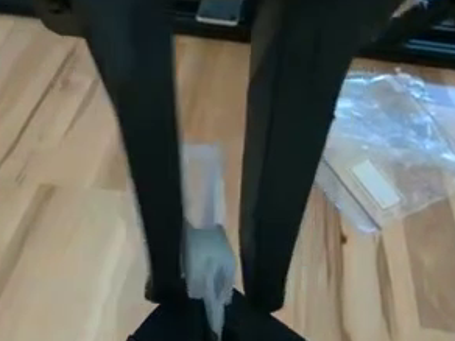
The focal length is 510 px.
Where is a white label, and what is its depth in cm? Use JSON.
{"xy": [366, 173], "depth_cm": 45.4}
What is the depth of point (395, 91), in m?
0.54
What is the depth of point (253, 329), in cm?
7.8
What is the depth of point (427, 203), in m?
0.43
